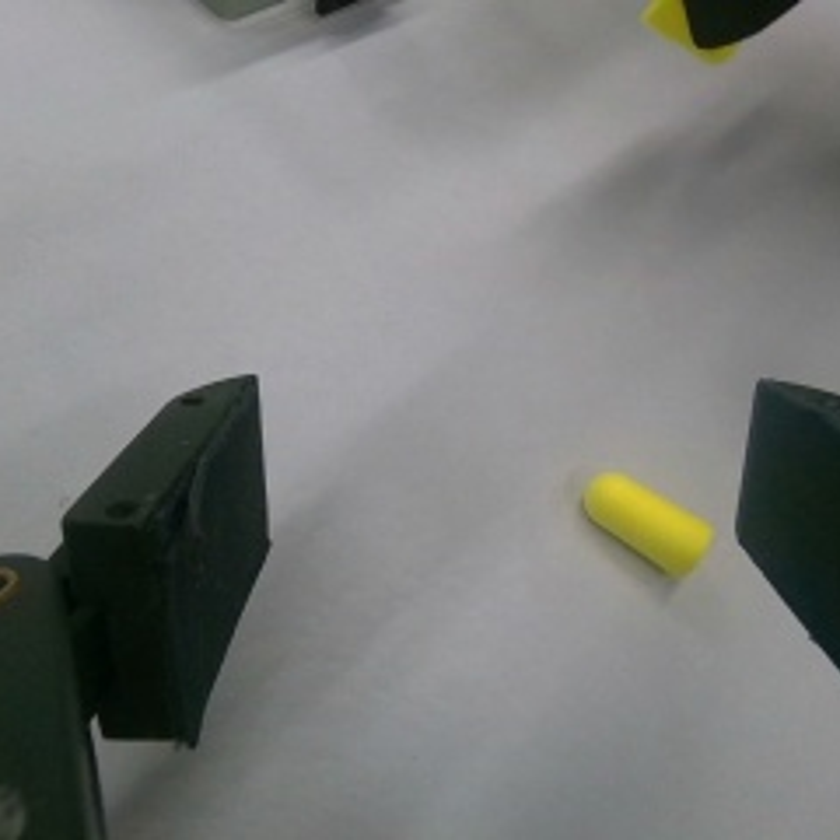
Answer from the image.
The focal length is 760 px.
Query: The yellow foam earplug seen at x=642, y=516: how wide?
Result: 11 mm.
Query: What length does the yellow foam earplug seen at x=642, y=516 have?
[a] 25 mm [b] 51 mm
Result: a
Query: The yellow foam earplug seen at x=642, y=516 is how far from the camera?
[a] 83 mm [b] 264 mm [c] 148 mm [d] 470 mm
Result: c
